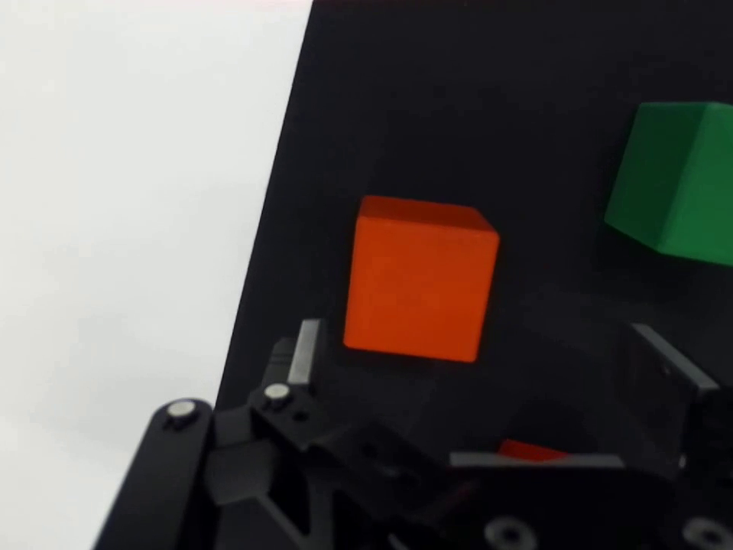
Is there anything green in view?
Yes, there is a green block partly cut off at the right edge.

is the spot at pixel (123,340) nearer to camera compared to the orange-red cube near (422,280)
No

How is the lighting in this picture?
Uneven, with a bright left side and dark areas elsewhere.

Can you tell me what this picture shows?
An orange-red cube and part of a green block sit on a black surface beside a white area, with dark gripper parts and a bit of something red at the bottom.

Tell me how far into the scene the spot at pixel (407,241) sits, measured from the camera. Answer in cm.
Looks like 19.0 centimeters.

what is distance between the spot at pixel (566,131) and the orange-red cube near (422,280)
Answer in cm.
The distance is about 9.7 centimeters.

